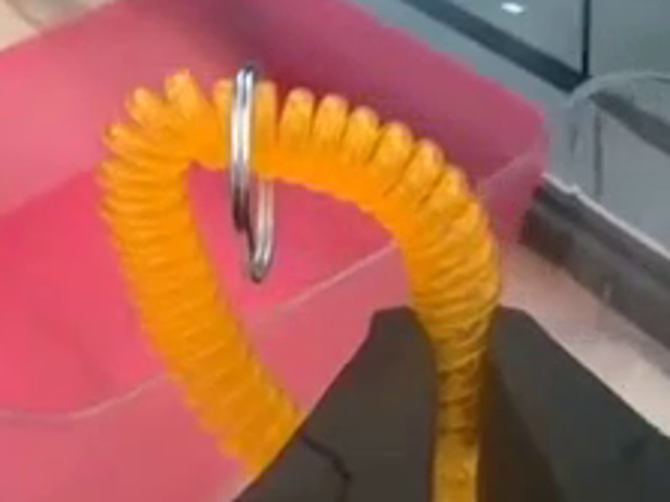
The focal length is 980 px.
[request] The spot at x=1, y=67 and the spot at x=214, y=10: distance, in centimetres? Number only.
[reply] 9.9
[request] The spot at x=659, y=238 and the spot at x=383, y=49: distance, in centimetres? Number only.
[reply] 13.4
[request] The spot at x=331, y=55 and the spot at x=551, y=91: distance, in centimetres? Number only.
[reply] 147.7
